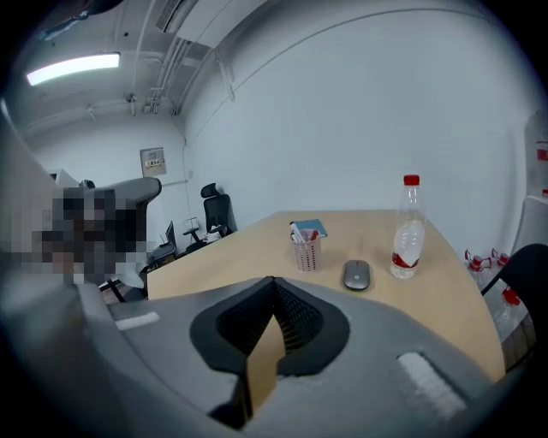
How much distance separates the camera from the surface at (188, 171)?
Somewhere near 212.6 centimeters.
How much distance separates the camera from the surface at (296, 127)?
Somewhere near 80.5 centimeters.
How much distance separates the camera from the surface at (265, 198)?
Somewhere near 119.3 centimeters.
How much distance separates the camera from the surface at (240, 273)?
Somewhere near 37.6 centimeters.
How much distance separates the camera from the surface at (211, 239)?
Somewhere near 150.1 centimeters.
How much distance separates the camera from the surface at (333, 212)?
Somewhere near 79.4 centimeters.
